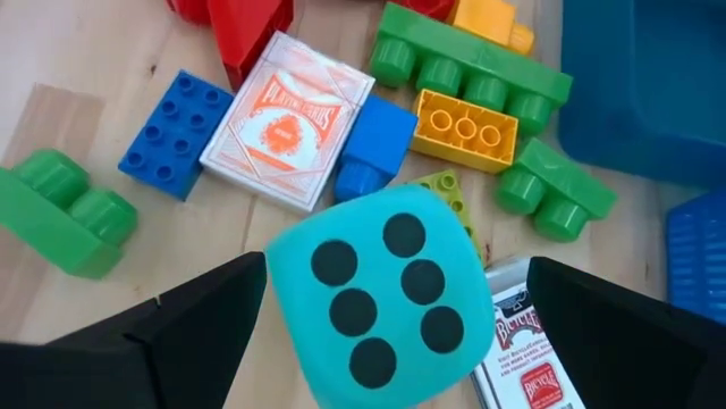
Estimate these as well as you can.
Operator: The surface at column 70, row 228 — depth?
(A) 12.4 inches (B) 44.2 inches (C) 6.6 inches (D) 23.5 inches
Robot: (C) 6.6 inches
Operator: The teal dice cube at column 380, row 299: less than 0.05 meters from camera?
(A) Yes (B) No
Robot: (B) No
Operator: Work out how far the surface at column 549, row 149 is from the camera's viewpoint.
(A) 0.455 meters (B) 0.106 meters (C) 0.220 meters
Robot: (C) 0.220 meters
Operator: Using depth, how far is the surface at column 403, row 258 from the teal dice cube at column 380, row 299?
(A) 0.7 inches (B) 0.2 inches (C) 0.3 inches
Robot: (A) 0.7 inches
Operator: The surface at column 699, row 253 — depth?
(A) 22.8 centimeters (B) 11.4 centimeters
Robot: (A) 22.8 centimeters
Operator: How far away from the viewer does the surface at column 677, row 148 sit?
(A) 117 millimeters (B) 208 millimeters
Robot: (B) 208 millimeters
